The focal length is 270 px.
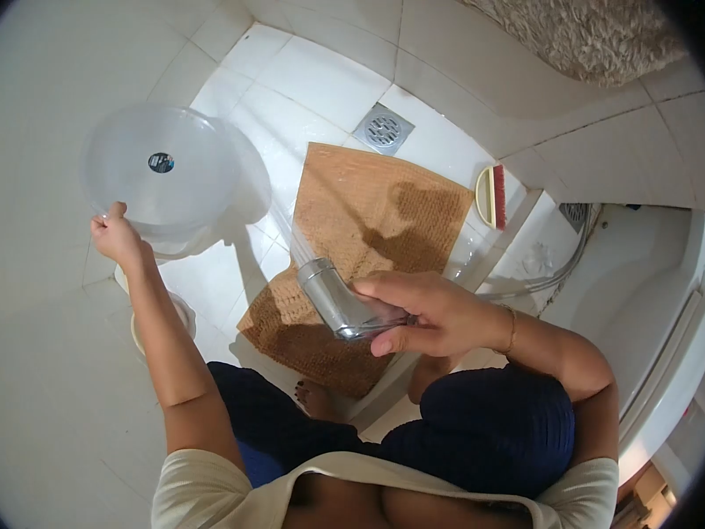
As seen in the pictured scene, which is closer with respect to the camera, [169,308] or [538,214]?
[169,308]

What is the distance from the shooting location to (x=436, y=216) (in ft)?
1.83

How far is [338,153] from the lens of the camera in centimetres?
55.1

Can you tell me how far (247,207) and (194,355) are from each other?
0.40 metres

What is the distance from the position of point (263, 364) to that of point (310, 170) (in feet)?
1.62

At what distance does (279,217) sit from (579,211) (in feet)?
2.51

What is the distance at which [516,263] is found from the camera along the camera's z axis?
50.5 cm

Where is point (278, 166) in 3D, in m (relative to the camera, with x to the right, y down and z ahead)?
(-0.166, -0.224, 0.574)

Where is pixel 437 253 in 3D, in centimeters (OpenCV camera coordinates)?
(18.3, -2.4, 56.4)

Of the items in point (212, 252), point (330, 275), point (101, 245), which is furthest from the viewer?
point (212, 252)

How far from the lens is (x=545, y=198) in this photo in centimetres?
47.7

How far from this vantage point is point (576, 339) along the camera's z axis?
0.20m

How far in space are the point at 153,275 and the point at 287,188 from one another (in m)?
0.37

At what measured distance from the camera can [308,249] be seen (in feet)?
1.86

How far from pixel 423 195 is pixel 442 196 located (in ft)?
0.14

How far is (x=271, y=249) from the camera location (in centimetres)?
61.0

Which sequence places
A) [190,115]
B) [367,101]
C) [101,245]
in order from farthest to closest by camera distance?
[367,101], [190,115], [101,245]

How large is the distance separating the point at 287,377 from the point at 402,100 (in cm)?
73.4

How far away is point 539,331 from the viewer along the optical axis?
208mm

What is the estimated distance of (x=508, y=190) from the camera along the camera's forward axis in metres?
0.54

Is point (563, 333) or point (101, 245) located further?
point (101, 245)

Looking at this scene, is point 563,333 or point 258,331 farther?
point 258,331

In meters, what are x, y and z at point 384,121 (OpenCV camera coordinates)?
(0.076, -0.316, 0.539)
